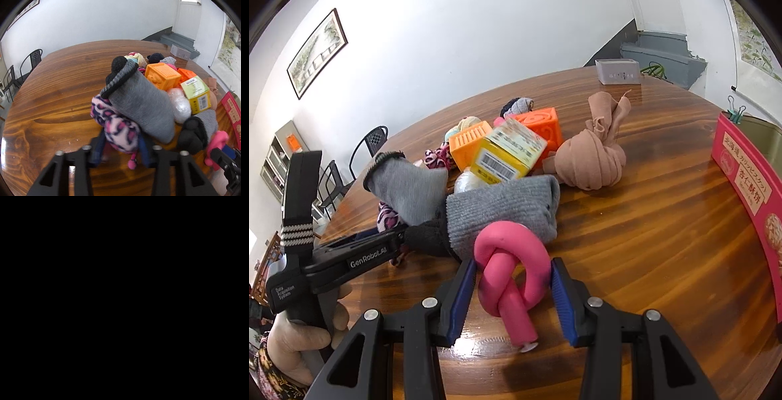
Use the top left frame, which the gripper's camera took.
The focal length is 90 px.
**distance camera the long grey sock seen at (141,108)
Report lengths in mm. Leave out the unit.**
90

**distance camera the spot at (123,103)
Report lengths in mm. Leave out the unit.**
87

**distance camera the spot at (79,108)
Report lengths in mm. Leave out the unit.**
154

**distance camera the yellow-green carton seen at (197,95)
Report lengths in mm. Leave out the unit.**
111

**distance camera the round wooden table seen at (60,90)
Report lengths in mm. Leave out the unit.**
181

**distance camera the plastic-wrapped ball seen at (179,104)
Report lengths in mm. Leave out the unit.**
125

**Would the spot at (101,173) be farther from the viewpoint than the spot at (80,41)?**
No

